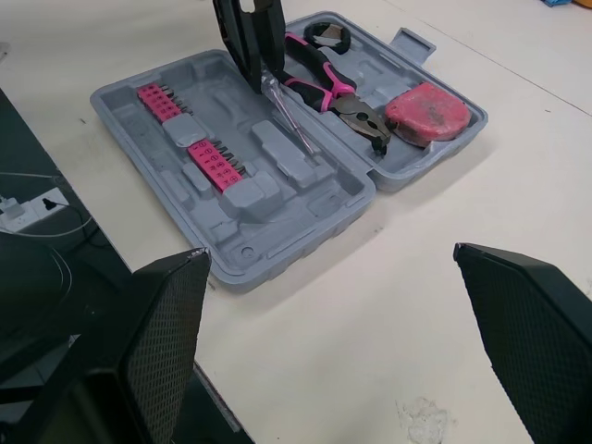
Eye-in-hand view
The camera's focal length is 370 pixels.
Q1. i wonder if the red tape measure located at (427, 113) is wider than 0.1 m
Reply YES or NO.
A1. NO

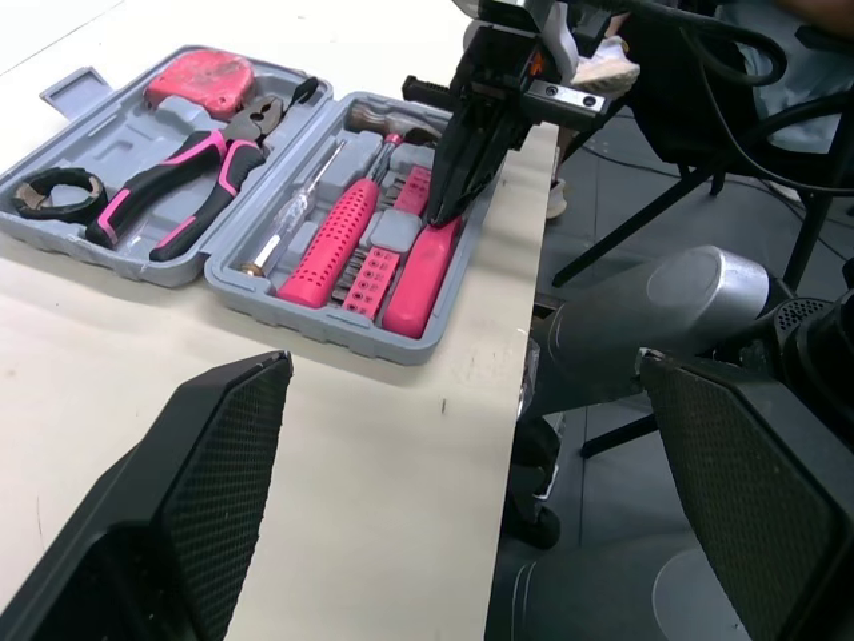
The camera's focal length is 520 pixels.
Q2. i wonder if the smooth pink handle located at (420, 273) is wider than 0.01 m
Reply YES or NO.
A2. YES

